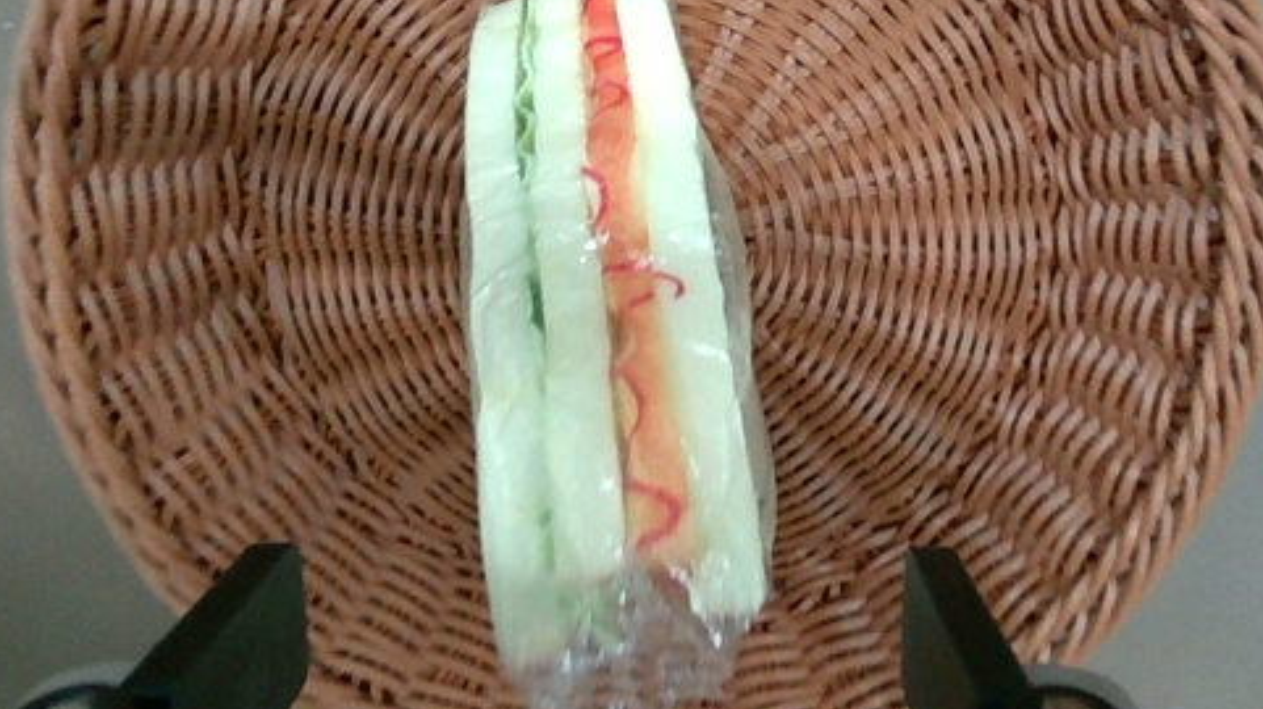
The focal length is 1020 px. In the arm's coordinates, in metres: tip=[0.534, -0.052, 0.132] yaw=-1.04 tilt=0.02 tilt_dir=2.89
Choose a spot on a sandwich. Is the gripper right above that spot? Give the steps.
Sandwich: pixel (605, 353)
Where the gripper would land: (614, 544)
Offset right in the image: about -0.003 m
Offset up in the image: about 0.026 m
Image right, in the arm's axes = (cos(yaw), sin(yaw)) = (cos(-1.04), sin(-1.04)) = (0.506, -0.862)
Image up, in the arm's axes = (-sin(yaw), cos(yaw)) = (0.862, 0.506)
Move = offset right * image right + offset up * image up = -0.003 * (0.506, -0.862) + 0.026 * (0.862, 0.506) = (0.021, 0.016) m
Target = tip + move = (0.534, -0.052) + (0.021, 0.016) = (0.555, -0.036) m
Length of the move = sqrt(0.021^2 + 0.016^2) = 0.026 m
Lined up (within 0.02 m)? 0.026 >= 0.02, so no
